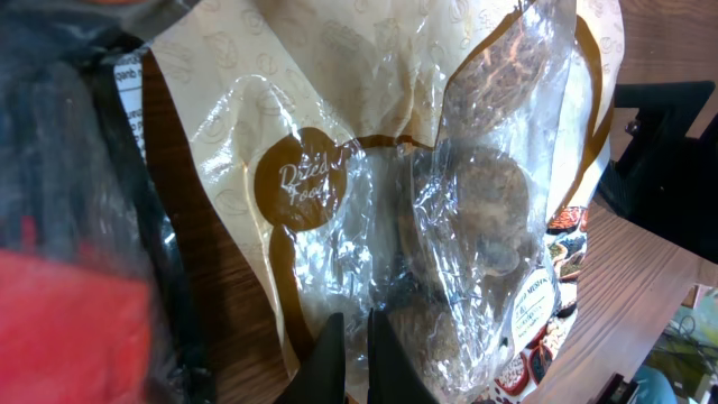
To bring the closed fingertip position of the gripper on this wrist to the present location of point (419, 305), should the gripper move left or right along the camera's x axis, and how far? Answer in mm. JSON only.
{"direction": "right", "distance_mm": 18}

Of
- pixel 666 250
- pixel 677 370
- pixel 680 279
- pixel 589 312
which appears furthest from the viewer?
pixel 677 370

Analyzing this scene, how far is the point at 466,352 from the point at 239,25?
10.0 centimetres

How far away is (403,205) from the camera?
103 mm

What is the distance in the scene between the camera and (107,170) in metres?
0.066

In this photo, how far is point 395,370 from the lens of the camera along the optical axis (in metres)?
0.064

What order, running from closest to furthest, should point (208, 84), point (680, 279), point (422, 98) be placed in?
point (208, 84) < point (422, 98) < point (680, 279)

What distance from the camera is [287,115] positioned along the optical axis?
7.9 centimetres

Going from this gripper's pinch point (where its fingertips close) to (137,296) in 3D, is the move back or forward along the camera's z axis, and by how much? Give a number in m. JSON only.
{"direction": "back", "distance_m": 0.025}

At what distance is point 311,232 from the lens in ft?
0.288

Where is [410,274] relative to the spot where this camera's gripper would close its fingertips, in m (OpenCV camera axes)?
(0.015, -0.013, 0.008)

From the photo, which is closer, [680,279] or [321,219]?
[321,219]

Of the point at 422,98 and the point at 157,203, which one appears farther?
the point at 422,98

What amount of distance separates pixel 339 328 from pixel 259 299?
26 millimetres

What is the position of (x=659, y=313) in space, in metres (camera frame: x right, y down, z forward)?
(0.380, 0.141, 0.457)

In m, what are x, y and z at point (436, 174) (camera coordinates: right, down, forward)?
(0.022, -0.008, 0.103)

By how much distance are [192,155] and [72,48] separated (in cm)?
2.5

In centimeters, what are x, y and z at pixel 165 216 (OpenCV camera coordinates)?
(-4.0, 0.3, 7.4)

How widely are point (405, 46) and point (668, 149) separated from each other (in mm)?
156

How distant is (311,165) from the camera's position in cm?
8.4

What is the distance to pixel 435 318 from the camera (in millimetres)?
102

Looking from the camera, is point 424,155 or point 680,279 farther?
point 680,279

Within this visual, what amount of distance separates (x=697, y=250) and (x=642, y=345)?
1.237 ft

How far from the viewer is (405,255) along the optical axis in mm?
104

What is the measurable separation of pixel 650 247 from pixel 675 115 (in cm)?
24.3

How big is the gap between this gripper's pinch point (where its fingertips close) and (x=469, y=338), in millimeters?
33

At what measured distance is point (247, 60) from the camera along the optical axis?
7.5 centimetres
